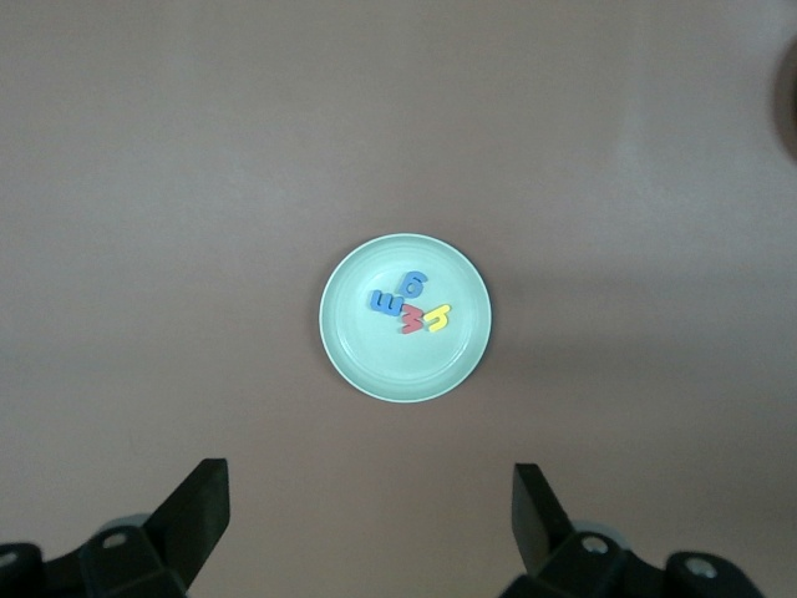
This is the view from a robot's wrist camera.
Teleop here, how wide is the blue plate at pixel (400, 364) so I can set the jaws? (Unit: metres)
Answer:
0.200 m
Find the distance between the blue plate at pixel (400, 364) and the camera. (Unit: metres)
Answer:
0.590 m
